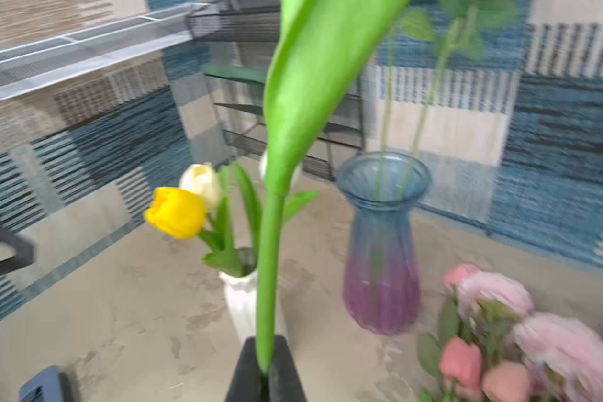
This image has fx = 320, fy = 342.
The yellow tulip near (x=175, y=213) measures 40 millimetres across.
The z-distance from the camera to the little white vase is 339 millimetres.
